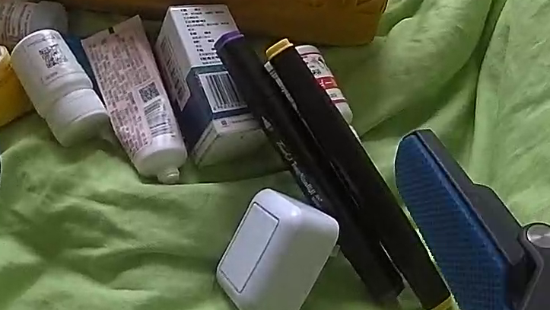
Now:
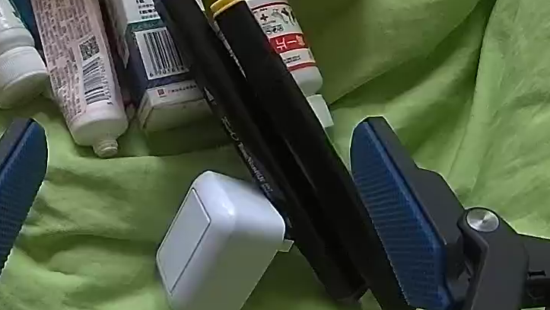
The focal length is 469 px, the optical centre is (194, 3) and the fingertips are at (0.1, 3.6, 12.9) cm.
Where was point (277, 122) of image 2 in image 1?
[325, 147]
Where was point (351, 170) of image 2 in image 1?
[395, 187]
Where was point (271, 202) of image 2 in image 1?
[324, 213]
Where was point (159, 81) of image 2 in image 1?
[222, 113]
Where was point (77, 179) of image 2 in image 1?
[144, 202]
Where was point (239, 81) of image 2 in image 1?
[291, 113]
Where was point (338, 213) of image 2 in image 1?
[381, 225]
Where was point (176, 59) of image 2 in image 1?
[233, 97]
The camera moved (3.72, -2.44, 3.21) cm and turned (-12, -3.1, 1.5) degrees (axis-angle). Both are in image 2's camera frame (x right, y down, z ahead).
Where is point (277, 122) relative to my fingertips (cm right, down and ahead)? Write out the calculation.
In image 1: (325, 147)
Lens distortion: large, but it has little effect on this depth
With the camera's turn undone = (325, 147) rotated by (12, 3.1, -1.5) degrees = (349, 42)
Parallax in y = 42 − 122 = -80 px
Pixels from centre = 42 − 3 = 39 px
Depth = (focal length × move down − pixels from centre × move ahead) / parallax = (469 × (-2.44) − 39 × 3.21) / (-80) = (-1144.36 − 125.19) / (-80) = -1269.55 / (-80) = 15.9 cm
Right of the camera = (x − centre x) × depth / focal length = (277 − 194) × 15.9 / 469 = 2.8 cm
Down from the camera = (y − centre y) × depth / focal length = (122 − 3) × 15.9 / 469 = 4.0 cm
Offset = (right, down, depth) − fingertips = (2.8, 4.0, 15.9) − (0.1, 3.6, 12.9) = (2.7, 0.4, 3.0) cm
If I closed now, would that point be between the fingertips? no
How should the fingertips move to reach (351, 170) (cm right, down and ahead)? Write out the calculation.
In image 1: (395, 187)
Lens distortion: too large to triangulate
Estimated depth ≈ 17.1 cm
Right of the camera ≈ 6.2 cm
Down from the camera ≈ 6.6 cm
Offset = (right, down, depth) − fingertips = (6.2, 6.6, 17.1) − (0.1, 3.6, 12.9) = (6.1, 3.0, 4.2) cm
If I closed now, would that point be between the fingertips? no
